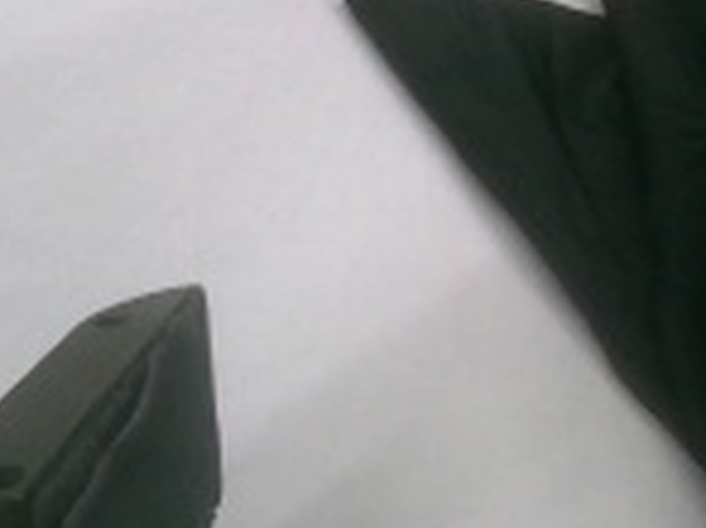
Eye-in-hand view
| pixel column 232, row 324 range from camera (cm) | 16 |
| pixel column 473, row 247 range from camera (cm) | 18 |
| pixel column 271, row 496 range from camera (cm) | 15 |
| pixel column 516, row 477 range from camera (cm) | 16 |
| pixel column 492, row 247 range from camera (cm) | 18 |
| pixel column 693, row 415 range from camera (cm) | 16 |
